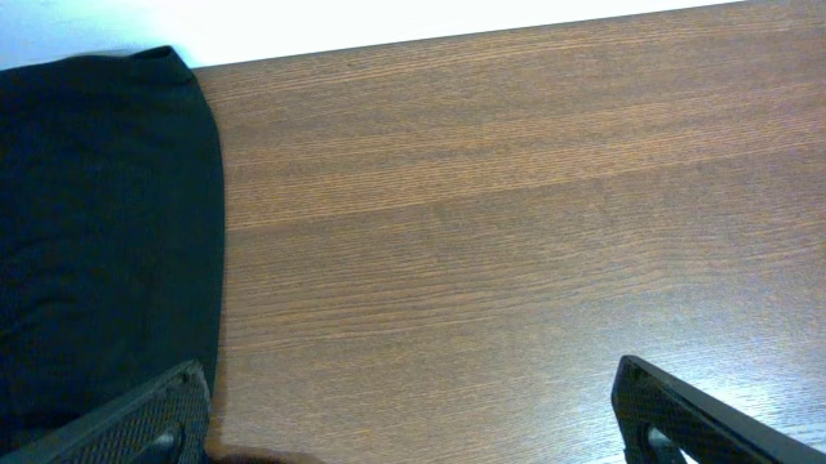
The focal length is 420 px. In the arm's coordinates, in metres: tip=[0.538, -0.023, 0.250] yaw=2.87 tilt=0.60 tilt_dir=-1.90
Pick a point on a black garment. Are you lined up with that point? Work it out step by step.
Black garment: pixel (112, 172)
Where the gripper would land, going straight down: (401, 316)
Offset right in the picture ≈ -0.242 m
Offset up in the picture ≈ 0.116 m
Picture right, in the arm's axes = (cos(yaw), sin(yaw)) = (cos(2.87), sin(2.87)) = (-0.963, 0.268)
Picture up, in the arm's axes = (-sin(yaw), cos(yaw)) = (-0.268, -0.963)
Move = offset right × picture right + offset up × picture up = -0.242 × (-0.963, 0.268) + 0.116 × (-0.268, -0.963) = (0.202, -0.177) m
New position = tip + move = (0.538, -0.023) + (0.202, -0.177) = (0.740, -0.200) m
Distance to move = √(0.202² + (-0.177)²) = 0.269 m
Lined up (within 0.02 m)? 0.269 ≥ 0.02, so no
